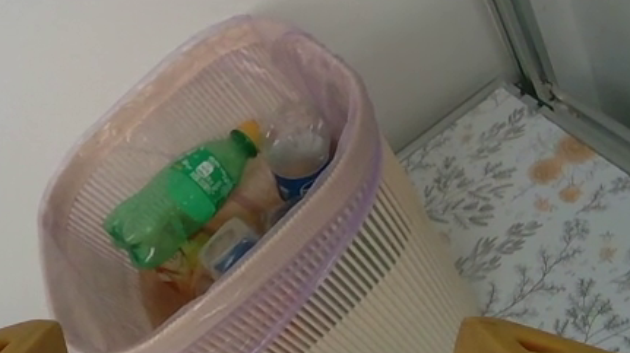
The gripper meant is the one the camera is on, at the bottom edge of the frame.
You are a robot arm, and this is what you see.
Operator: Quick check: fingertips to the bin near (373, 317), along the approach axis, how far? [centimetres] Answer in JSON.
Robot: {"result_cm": 22.0}
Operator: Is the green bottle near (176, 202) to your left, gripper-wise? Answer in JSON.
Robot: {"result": true}
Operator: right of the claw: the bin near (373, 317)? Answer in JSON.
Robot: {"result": true}
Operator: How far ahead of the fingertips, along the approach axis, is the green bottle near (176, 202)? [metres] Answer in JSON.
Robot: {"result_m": 0.332}
